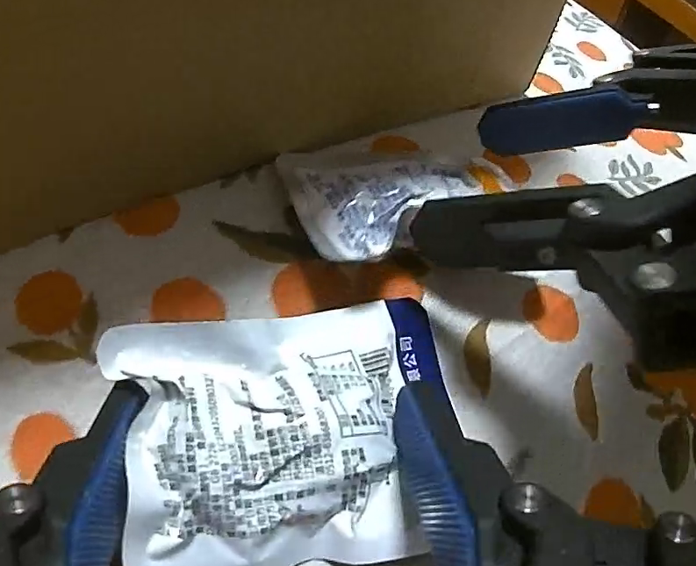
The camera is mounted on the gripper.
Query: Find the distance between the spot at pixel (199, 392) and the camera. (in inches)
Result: 4.5 inches
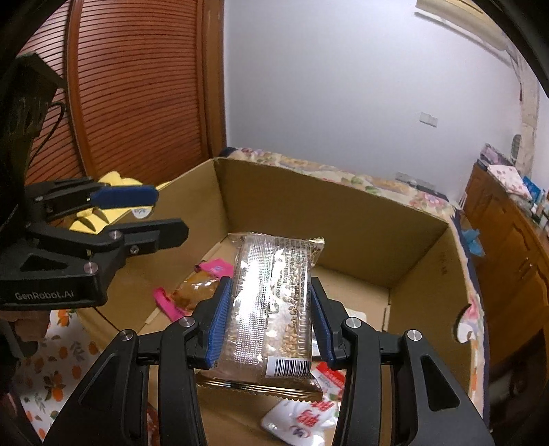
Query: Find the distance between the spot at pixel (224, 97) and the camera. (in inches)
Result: 77.4 inches
